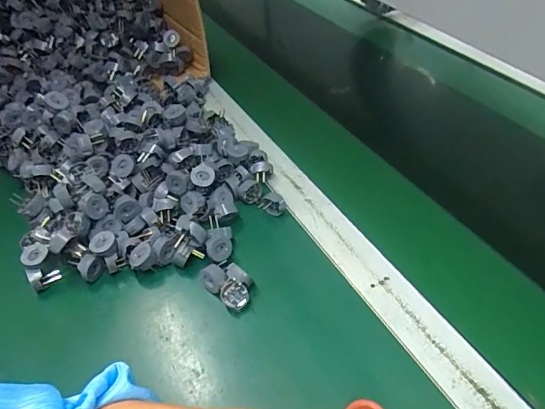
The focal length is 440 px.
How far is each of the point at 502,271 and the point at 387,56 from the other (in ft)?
2.083

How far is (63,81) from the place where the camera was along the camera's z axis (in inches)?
24.82

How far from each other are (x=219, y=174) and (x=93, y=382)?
0.314 metres

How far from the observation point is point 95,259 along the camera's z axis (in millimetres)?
471

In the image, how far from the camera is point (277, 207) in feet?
1.712

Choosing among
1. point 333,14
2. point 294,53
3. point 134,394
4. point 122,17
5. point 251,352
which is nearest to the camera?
point 134,394

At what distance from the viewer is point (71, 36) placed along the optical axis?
67.5 cm

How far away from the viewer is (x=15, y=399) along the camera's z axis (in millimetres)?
276

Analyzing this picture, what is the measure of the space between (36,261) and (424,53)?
2.768ft

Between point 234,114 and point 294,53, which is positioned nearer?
point 234,114

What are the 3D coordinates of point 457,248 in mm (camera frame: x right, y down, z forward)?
(212, 51, 502)

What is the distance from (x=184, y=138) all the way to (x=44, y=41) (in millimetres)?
292

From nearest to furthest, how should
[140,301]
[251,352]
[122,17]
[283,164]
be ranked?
[251,352]
[140,301]
[283,164]
[122,17]

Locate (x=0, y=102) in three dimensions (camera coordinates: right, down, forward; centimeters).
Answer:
(-38.7, -14.6, 62.4)

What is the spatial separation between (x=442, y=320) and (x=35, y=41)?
69.5 cm

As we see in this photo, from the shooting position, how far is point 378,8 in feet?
2.905

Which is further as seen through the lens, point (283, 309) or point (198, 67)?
point (198, 67)

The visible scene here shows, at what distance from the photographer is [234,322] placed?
17.08 inches

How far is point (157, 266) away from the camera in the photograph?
47.9cm

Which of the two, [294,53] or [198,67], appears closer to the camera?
[198,67]

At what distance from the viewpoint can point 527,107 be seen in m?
0.954

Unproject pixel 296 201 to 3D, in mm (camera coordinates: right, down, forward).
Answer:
(29, -3, 539)

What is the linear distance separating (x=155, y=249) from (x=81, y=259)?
0.262ft
